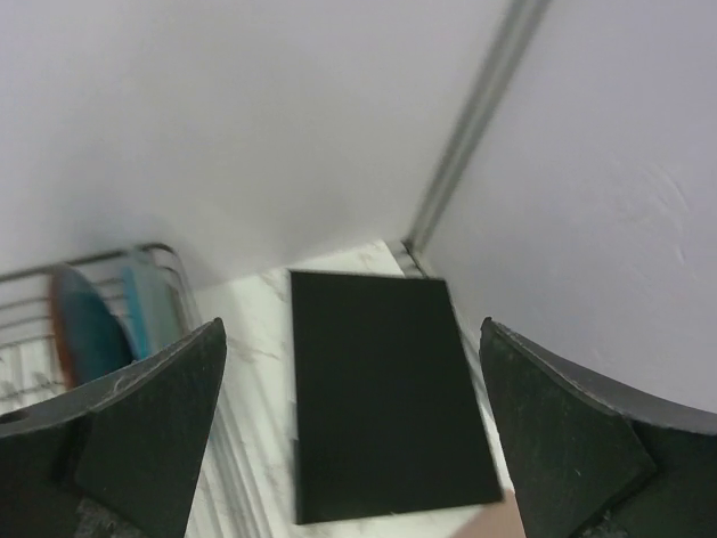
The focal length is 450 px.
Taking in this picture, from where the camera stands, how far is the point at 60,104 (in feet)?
1.08

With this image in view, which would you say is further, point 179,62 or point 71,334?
point 179,62

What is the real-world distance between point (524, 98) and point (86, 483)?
51.7cm

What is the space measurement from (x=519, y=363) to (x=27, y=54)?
0.36m

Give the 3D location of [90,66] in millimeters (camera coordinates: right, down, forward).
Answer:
(-192, -145, 317)

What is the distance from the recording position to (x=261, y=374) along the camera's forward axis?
0.55 meters

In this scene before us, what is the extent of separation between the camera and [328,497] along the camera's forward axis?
0.47m

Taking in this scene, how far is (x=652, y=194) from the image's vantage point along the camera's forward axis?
39.2 cm

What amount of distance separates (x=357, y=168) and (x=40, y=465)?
1.667 ft

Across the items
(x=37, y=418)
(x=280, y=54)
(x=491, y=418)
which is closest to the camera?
(x=37, y=418)

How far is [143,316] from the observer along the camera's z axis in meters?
0.35

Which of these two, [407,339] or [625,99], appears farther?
[407,339]

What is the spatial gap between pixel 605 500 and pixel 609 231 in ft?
1.39

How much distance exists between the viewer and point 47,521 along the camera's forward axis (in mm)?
66

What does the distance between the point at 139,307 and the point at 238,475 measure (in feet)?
0.78

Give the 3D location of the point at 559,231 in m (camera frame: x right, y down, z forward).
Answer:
(0.222, -0.041, 0.491)

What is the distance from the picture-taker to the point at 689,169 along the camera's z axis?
36.1 cm

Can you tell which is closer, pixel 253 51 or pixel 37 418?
pixel 37 418

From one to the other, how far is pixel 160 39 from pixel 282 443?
0.42m

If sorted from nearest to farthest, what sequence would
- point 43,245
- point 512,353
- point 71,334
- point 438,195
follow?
point 512,353 → point 71,334 → point 43,245 → point 438,195

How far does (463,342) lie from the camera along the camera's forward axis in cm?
63.3

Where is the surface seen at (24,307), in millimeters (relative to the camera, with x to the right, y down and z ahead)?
(-361, 41, 476)

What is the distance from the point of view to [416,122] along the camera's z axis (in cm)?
52.6
